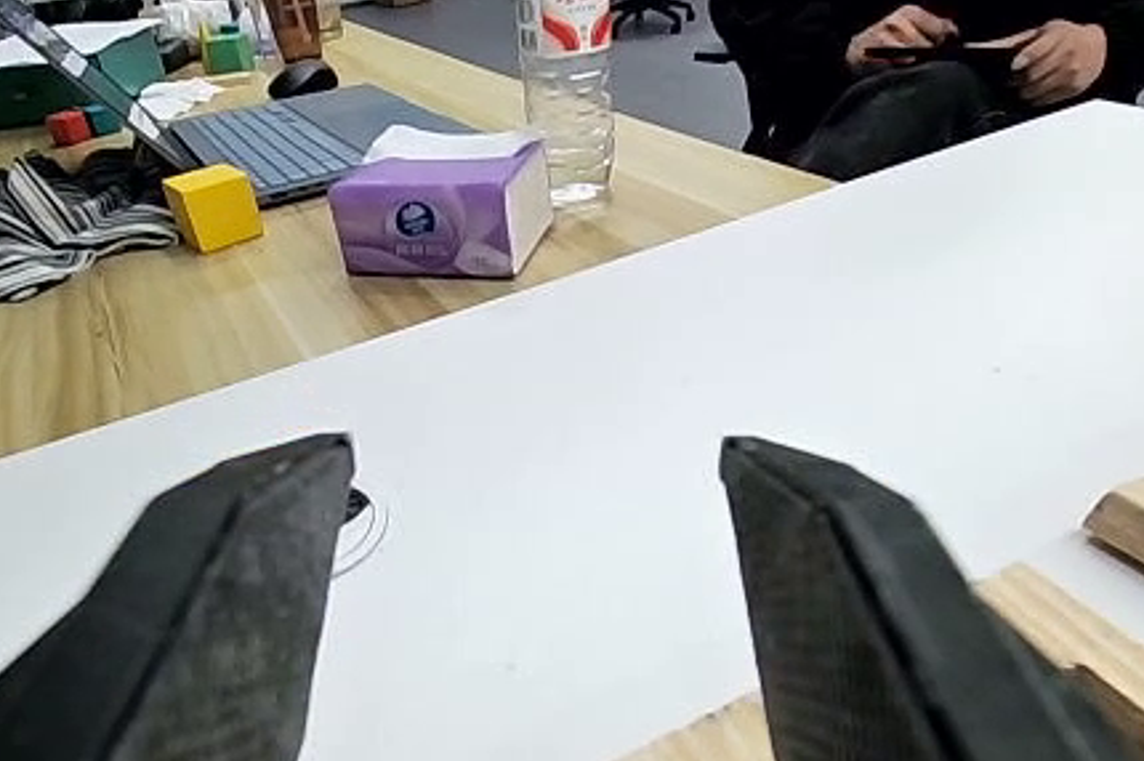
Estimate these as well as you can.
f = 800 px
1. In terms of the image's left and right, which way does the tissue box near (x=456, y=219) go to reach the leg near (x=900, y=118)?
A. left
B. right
B
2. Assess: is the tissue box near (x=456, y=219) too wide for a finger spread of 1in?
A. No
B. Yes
B
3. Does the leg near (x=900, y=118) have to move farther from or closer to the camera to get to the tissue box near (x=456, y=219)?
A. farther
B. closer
B
